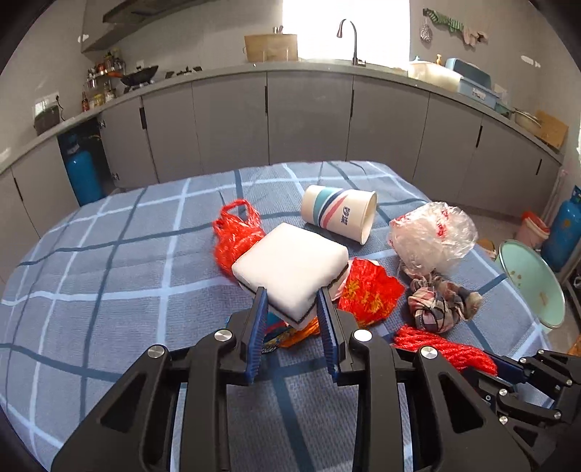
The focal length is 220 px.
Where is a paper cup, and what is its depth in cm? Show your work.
Location: (337, 210)
Edges: (335, 232), (340, 189)
Size in the image = sqrt((340 - 335)^2 + (232 - 189)^2) = 43 px
True size: about 5.4 cm
Depth = focal length * true size / size in the image = 220 * 5.4 / 43 = 27.6 cm
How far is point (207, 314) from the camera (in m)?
0.20
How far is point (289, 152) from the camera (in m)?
1.16
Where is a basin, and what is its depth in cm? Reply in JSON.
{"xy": [424, 71], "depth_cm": 78.4}
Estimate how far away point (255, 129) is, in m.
1.09
